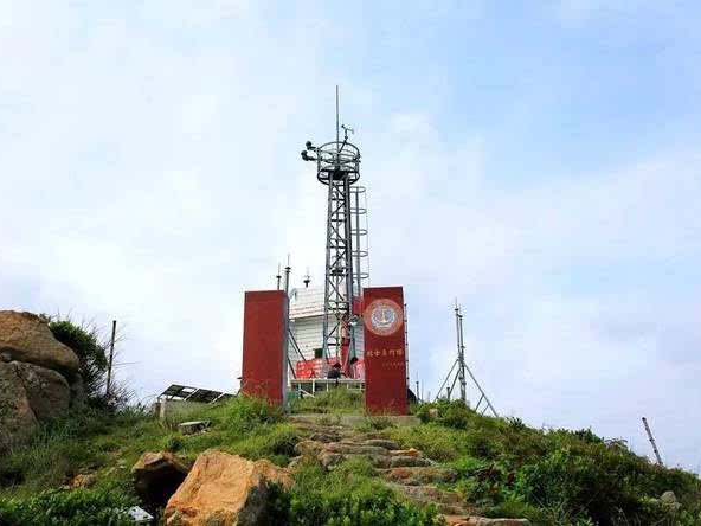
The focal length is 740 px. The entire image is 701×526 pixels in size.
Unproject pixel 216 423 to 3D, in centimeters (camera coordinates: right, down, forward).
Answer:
(-202, 241, 1117)

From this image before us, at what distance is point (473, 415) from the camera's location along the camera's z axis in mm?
13188

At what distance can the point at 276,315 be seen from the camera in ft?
44.5

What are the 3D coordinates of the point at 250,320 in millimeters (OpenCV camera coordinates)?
(-1835, 1055, 13646)

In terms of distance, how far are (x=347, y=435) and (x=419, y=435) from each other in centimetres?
109

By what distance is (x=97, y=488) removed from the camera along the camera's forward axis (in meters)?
7.87

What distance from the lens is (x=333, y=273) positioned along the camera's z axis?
88.4ft

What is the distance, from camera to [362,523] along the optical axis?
6413mm

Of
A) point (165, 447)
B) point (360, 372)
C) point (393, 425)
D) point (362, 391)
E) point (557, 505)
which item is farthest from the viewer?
point (360, 372)

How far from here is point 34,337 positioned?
38.5ft

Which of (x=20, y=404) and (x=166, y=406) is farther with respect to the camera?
(x=166, y=406)

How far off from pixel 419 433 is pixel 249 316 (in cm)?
415

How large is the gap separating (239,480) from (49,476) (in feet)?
12.1

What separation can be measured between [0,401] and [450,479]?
6426mm

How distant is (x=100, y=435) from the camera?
36.6 ft

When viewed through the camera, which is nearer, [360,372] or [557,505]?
[557,505]

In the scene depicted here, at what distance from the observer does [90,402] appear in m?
12.7

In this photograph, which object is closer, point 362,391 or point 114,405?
point 114,405

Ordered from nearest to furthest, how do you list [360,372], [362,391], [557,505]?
1. [557,505]
2. [362,391]
3. [360,372]

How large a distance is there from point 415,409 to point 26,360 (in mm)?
6709

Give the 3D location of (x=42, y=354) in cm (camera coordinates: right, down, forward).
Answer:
(-481, 143, 1162)

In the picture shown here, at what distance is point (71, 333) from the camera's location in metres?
13.0

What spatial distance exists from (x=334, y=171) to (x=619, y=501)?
20.4 m
